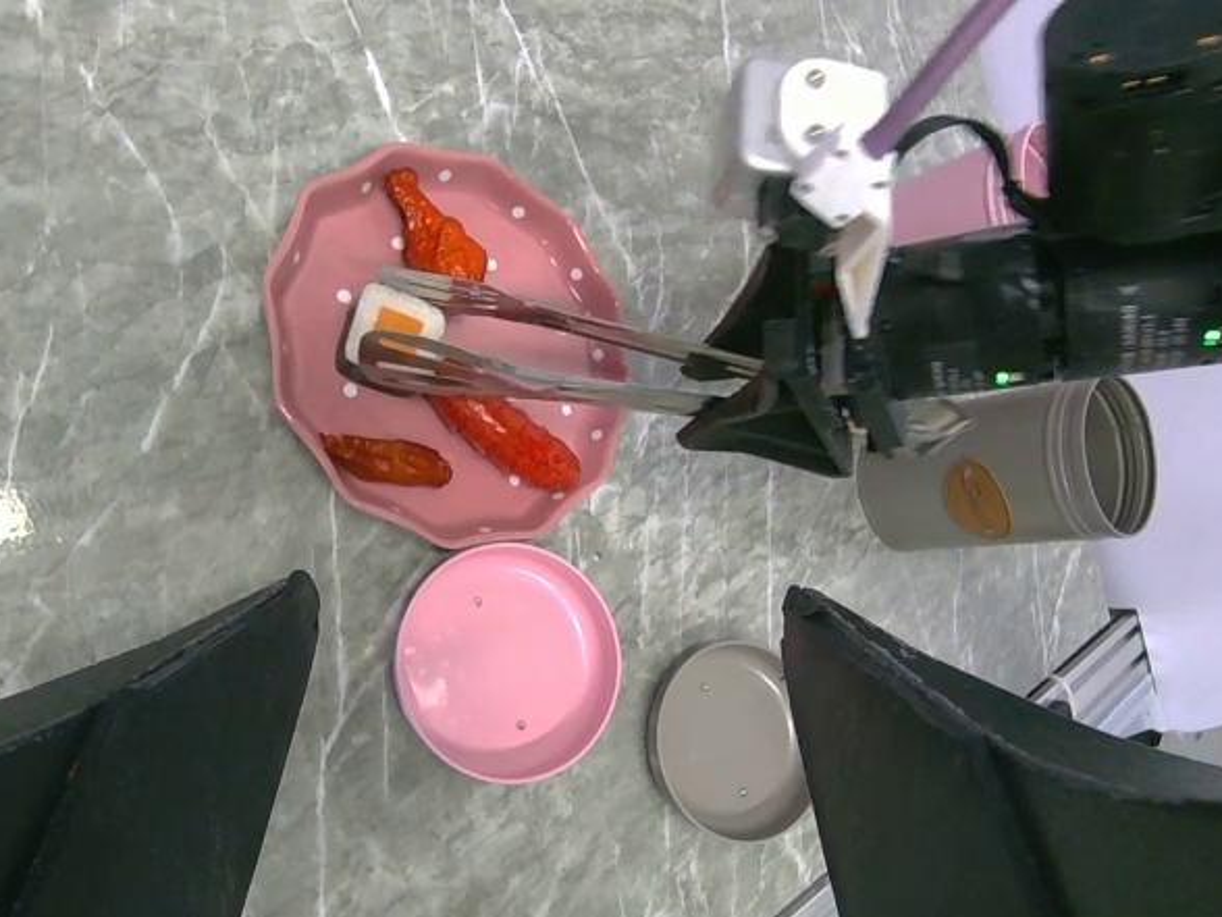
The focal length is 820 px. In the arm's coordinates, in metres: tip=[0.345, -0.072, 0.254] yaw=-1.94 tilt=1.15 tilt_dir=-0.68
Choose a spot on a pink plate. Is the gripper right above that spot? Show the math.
Pink plate: at (323, 229)
Going straight down, the gripper lands at: (246, 621)
Offset right in the image ≈ 0.016 m
Offset up in the image ≈ 0.179 m
Image right, in the arm's axes = (cos(yaw), sin(yaw)) = (cos(-1.94), sin(-1.94)) = (-0.361, -0.933)
Image up, in the arm's axes = (-sin(yaw), cos(yaw)) = (0.933, -0.361)
Move = offset right × image right + offset up × image up = 0.016 × (-0.361, -0.933) + 0.179 × (0.933, -0.361) = (0.161, -0.080) m
Target = tip + move = (0.345, -0.072) + (0.161, -0.080) = (0.506, -0.152) m
Length of the move = √(0.161² + (-0.080)²) = 0.180 m
Lined up (within 0.02 m)? 0.180 ≥ 0.02, so no
